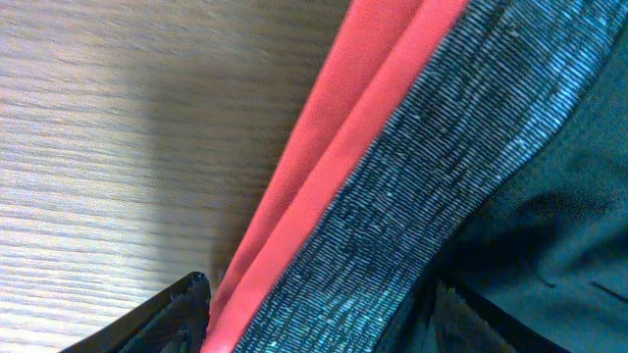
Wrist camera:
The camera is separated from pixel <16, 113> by 9.1 cm.
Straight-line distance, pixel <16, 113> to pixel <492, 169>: 13.5 cm.
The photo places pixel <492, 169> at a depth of 8.5 cm.
